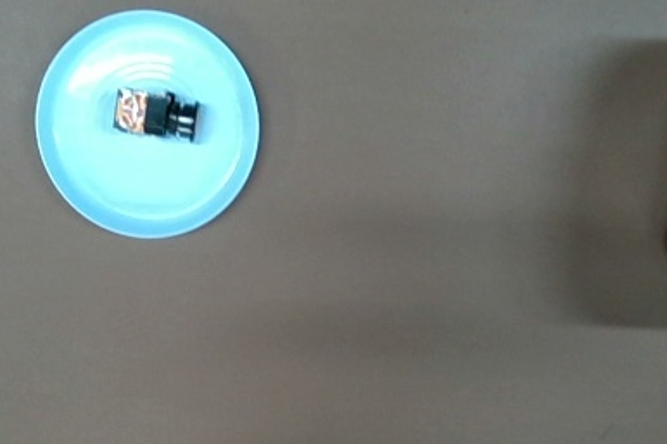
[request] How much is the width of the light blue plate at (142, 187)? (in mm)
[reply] 184 mm
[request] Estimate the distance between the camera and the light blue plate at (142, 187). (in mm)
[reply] 582 mm
